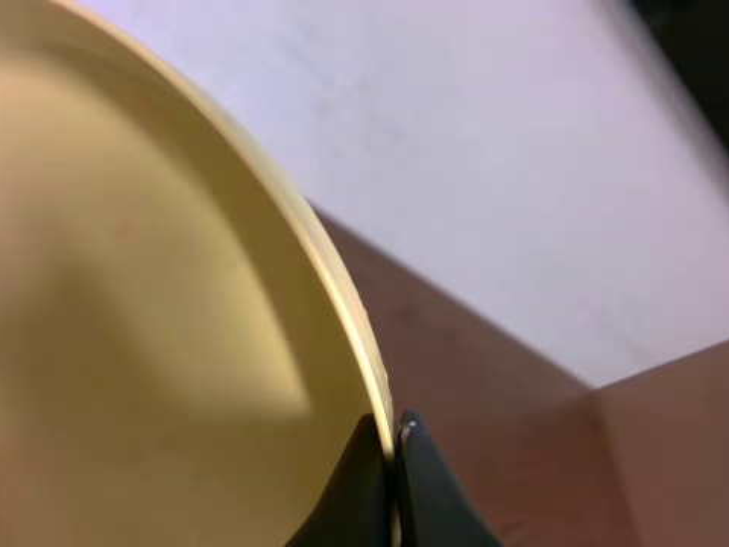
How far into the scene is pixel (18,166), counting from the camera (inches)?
roughly 4.7 in
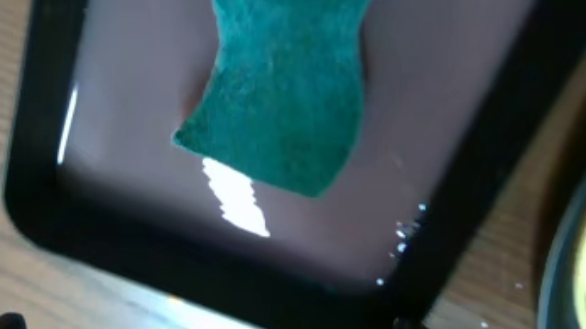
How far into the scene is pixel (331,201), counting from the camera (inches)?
roughly 10.3 in
